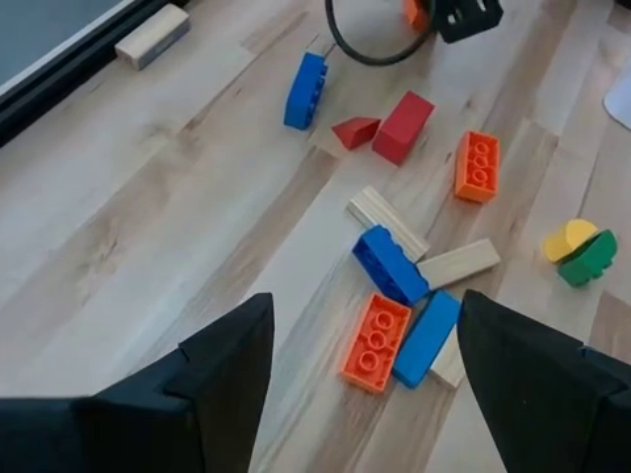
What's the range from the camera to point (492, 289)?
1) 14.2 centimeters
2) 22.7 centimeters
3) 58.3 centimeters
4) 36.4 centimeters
4
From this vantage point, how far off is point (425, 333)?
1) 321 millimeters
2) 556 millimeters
1
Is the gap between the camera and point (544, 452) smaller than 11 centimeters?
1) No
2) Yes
2
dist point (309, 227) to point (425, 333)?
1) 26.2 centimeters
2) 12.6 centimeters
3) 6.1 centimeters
2
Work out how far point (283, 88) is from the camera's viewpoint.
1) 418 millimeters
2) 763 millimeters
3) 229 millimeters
1
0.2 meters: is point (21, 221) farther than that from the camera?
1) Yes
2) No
1
